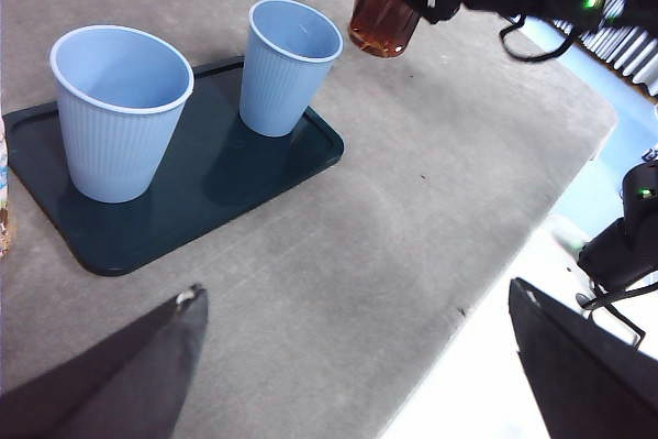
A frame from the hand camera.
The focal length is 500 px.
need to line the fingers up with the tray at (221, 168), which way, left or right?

Confirmed: left.

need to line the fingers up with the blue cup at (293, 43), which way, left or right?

Confirmed: left.

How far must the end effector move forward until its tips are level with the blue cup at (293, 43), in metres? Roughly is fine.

0.38 metres ahead.

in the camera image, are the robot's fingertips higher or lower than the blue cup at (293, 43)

The robot's fingertips are lower in the camera image.

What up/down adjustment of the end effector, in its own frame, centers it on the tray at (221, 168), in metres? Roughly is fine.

It's 0.08 metres down.

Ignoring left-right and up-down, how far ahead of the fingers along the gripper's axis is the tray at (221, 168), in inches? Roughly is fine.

Around 12 inches forward.

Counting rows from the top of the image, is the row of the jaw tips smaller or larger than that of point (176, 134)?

The row number is larger for the jaw tips.

